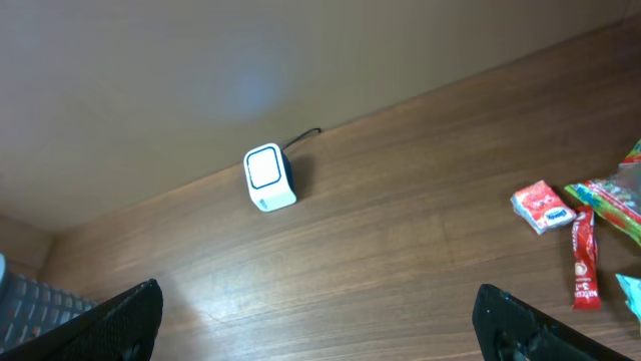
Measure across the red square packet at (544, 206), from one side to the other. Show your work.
Real size ≈ 6.3 cm
Edge pixels: (528, 223), (556, 195)
Size in the image = √((556 - 528)² + (223 - 195)²) = 40 px
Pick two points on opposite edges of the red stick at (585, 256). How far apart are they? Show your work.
Real size ≈ 14.6 cm
Edge pixels: (585, 207), (587, 309)
Size in the image = √((587 - 585)² + (309 - 207)²) = 102 px
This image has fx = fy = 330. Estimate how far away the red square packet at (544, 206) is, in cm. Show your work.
Distance from the camera = focal length × real size / size in the image = 330 × 6.3 / 40 = 52.0 cm
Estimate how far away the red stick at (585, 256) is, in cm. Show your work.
Distance from the camera = focal length × real size / size in the image = 330 × 14.6 / 102 = 47.2 cm
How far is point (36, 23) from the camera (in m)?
0.51
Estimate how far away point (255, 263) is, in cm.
67.8
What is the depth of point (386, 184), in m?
0.66
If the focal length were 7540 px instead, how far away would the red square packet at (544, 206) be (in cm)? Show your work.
Distance from the camera = focal length × real size / size in the image = 7540 × 6.3 / 40 = 1187.5 cm
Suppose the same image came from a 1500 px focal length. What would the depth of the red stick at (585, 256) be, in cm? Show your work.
Distance from the camera = focal length × real size / size in the image = 1500 × 14.6 / 102 = 214.7 cm
